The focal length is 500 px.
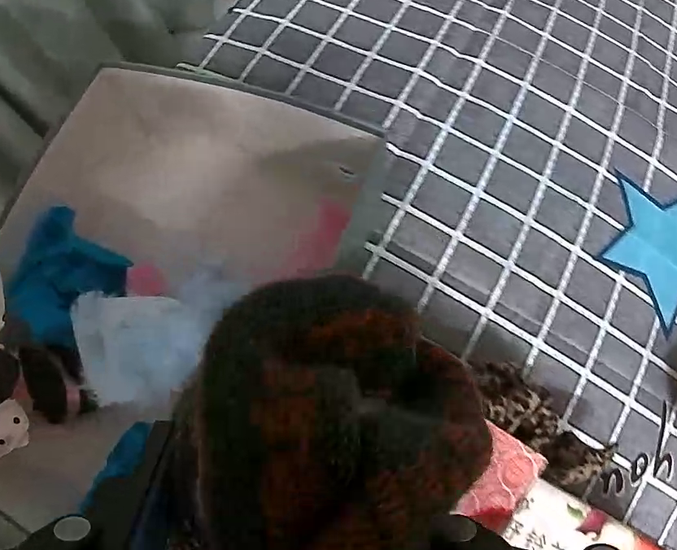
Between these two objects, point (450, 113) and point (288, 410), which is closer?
point (288, 410)

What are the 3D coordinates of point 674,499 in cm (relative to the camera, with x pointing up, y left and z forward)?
(-15.7, -25.7, 28.3)

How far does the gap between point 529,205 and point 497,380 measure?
5.71 inches

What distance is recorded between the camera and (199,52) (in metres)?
0.405

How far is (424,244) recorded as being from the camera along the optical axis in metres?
0.345

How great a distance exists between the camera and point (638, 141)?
0.365 meters

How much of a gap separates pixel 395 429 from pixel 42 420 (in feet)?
1.040

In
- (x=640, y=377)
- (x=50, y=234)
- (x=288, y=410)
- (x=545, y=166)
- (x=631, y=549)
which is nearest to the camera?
(x=288, y=410)

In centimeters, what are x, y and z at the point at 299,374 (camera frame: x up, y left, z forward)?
(-1.4, 0.6, 7.1)

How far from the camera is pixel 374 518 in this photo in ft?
0.216

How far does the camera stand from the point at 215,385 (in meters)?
0.070

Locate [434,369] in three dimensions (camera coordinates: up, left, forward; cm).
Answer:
(-1.6, -1.6, 8.2)

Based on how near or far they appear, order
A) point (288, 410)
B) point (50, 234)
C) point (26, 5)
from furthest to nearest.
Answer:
point (26, 5) → point (50, 234) → point (288, 410)

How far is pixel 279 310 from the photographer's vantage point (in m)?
0.078

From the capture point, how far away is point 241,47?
1.321 feet

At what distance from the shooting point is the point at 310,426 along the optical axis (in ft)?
0.219

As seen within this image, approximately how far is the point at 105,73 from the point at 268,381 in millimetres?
310

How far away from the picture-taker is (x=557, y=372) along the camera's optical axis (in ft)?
1.039

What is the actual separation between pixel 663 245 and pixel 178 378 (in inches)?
14.39

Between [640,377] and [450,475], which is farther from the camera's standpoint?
[640,377]

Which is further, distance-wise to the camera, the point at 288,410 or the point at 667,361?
the point at 667,361

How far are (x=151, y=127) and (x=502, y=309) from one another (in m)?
0.295

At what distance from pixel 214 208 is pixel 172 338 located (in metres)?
0.132
